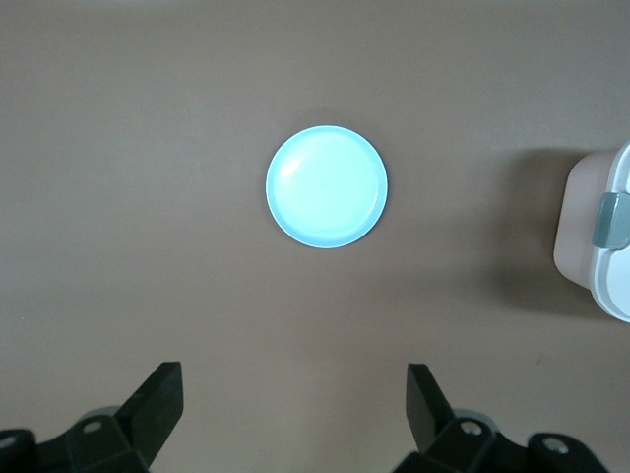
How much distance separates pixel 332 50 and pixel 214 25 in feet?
0.60

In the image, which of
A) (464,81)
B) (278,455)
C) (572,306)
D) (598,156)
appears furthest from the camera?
(278,455)

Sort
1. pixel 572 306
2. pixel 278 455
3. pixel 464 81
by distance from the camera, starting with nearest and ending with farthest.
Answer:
pixel 464 81
pixel 572 306
pixel 278 455

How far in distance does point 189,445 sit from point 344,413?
0.28 meters

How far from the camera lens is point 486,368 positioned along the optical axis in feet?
2.05

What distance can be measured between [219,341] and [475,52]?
607 mm

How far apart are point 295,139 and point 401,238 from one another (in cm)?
22.5

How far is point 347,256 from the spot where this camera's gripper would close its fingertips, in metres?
0.45

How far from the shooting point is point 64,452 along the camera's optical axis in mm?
99

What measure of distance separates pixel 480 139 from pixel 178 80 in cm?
47.2

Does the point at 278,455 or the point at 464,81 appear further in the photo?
the point at 278,455

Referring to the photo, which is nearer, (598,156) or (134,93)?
(598,156)

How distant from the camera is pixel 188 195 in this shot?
611 millimetres

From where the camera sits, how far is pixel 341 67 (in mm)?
572

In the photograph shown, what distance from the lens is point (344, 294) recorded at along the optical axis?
621mm

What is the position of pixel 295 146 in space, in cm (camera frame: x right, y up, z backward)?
(-3.4, 14.4, -58.1)

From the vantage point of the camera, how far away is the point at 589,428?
0.63 m

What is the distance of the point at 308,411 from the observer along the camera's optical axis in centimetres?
65.4

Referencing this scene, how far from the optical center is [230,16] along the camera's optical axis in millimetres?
570

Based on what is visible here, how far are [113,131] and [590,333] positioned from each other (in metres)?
0.83

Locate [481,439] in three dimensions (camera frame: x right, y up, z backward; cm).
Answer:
(4.3, -5.2, -10.0)

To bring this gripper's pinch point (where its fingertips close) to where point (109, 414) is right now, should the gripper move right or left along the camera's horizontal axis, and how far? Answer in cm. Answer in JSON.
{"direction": "left", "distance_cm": 5.2}

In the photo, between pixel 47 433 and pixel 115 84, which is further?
pixel 47 433

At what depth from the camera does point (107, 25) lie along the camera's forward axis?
580mm

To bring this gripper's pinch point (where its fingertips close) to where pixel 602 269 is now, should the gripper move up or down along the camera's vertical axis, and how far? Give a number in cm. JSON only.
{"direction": "up", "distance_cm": 2.9}

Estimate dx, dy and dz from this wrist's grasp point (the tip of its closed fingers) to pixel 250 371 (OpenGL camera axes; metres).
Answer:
(-0.105, -0.159, -0.484)

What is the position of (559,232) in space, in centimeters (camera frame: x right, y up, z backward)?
(36.3, 1.3, -56.9)
